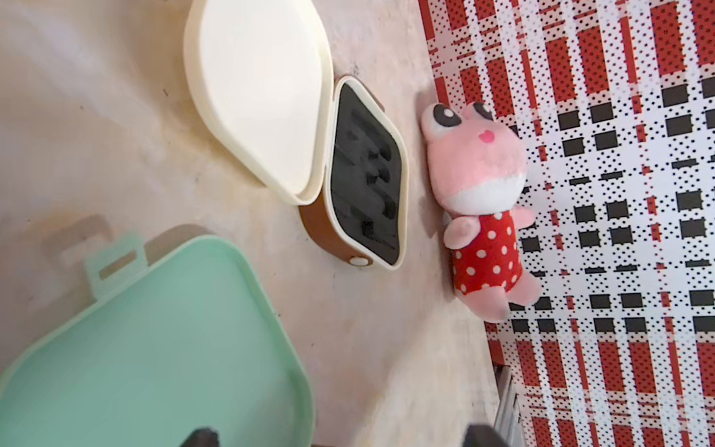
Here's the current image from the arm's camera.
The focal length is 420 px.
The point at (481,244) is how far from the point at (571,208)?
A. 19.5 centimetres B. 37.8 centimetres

A. 19.5 centimetres

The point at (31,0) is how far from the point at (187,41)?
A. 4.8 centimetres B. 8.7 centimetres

A. 4.8 centimetres

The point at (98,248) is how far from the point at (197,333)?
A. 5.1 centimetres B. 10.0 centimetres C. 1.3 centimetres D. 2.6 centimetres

A. 5.1 centimetres

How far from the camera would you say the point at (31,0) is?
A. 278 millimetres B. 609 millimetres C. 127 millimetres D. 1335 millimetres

C. 127 millimetres

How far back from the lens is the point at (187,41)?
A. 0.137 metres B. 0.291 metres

A. 0.137 metres

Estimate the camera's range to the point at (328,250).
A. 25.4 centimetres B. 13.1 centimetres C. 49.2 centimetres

A. 25.4 centimetres

